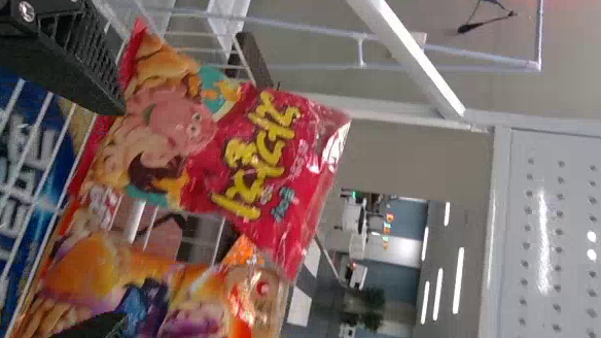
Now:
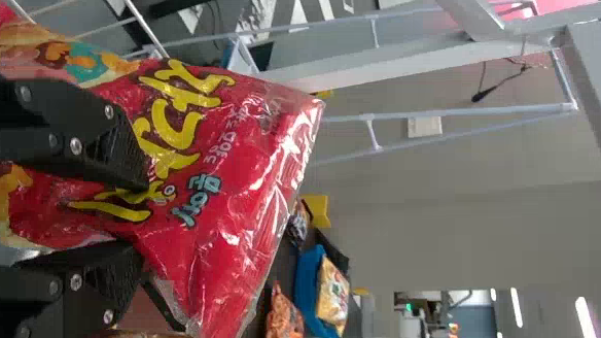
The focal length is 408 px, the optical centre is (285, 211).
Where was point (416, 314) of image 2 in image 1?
[359, 202]
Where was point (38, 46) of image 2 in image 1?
[182, 80]
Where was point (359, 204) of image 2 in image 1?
hidden
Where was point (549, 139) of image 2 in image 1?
[510, 87]
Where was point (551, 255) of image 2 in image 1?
[482, 182]
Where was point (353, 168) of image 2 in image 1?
[335, 76]
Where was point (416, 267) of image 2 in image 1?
[370, 173]
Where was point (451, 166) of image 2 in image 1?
[422, 94]
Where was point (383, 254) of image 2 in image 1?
[345, 157]
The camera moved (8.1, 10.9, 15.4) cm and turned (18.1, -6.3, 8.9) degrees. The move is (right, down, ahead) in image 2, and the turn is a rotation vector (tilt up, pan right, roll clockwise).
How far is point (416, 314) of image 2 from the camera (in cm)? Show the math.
In image 1: (359, 202)
Lens distortion: small
Without the rotation = (359, 202) rotated by (-18.1, 6.3, -8.9) degrees = (419, 319)
Parallax in y = 319 - 314 = 5 px, too small to triangulate
Depth ~ 798.7 cm
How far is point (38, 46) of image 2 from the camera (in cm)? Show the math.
In image 1: (182, 80)
Lens distortion: small
Without the rotation = (182, 80) rotated by (-18.1, 6.3, -8.9) degrees = (224, 227)
Parallax in x = 224 - 38 = 186 px
Pixels from centre = 224 - 285 = -61 px
Depth = (focal length * move right - pixels from centre * move ahead) / parallax = (408 * 8.1 - (-61) * 15.4) / 186 = (3304.8 - (-939.4)) / 186 = 4244.2 / 186 = 22.8 cm
